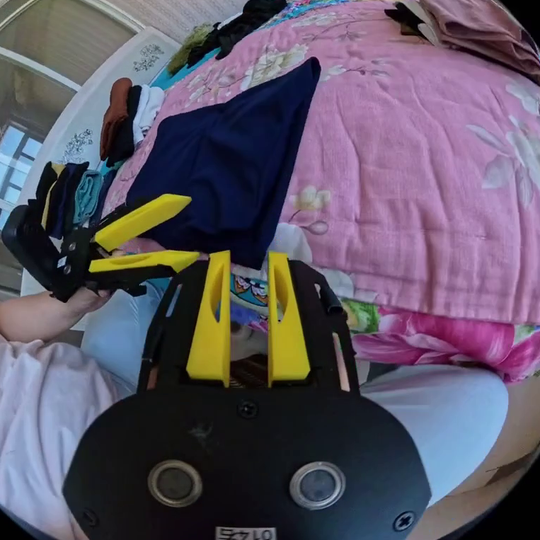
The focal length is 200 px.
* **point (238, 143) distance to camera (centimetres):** 19.5
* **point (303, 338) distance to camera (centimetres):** 7.3
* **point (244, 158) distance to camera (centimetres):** 18.5
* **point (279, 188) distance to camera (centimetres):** 16.8
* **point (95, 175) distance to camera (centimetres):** 48.9
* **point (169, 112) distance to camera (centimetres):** 42.9
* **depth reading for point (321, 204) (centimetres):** 15.6
